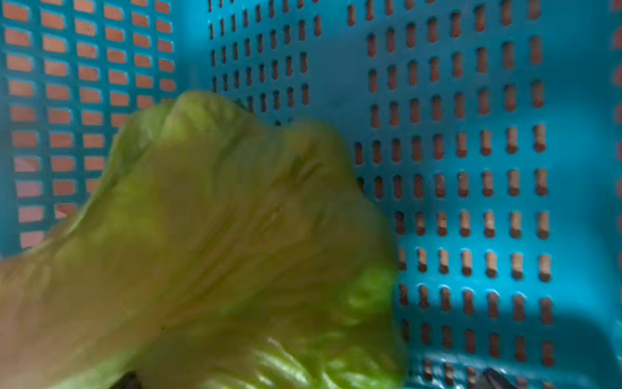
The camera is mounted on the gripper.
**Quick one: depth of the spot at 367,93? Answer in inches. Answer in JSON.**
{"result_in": 6.7}

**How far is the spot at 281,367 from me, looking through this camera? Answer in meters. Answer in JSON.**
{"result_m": 0.114}

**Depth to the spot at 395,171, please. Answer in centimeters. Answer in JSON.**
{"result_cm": 16.5}

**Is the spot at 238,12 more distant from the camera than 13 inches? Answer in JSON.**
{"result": false}

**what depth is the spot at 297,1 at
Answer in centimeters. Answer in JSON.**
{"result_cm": 18.6}

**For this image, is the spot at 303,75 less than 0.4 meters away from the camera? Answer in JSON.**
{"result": true}

